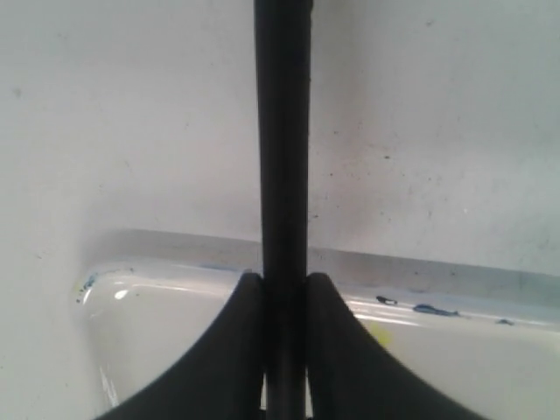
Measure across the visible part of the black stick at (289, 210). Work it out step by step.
Actual span ≈ 1.1 cm
Edges: (262, 210), (306, 210)
Span in pixels = 306 - 262 = 44 px
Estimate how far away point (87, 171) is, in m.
0.156
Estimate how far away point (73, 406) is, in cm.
21.5
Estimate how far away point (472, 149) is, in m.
0.119
